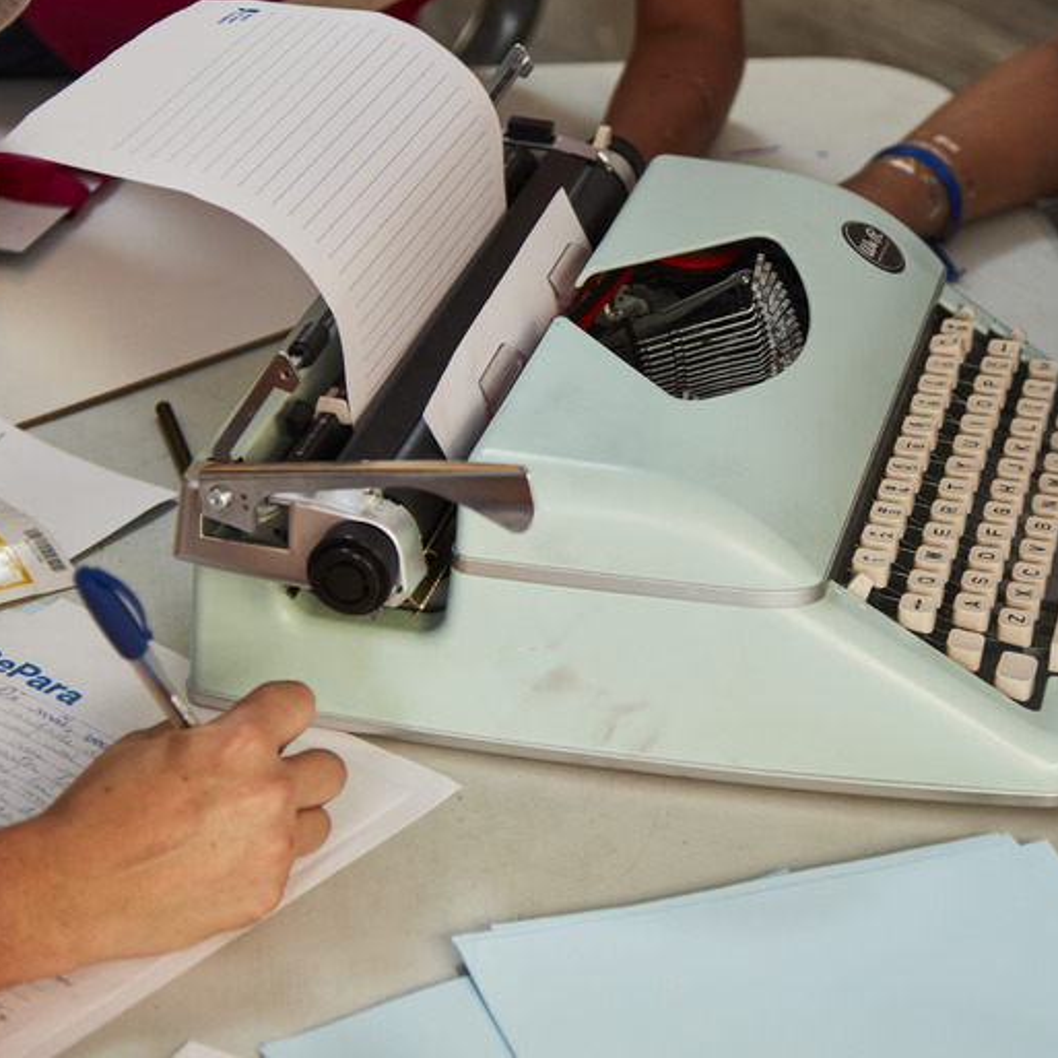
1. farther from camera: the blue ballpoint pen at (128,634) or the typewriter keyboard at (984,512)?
the typewriter keyboard
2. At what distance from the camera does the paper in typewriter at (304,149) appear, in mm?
~779 mm
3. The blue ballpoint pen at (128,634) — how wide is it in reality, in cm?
~1 cm
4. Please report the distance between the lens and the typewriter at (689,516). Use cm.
~76 cm
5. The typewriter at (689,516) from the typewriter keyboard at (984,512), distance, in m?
~0.14 m
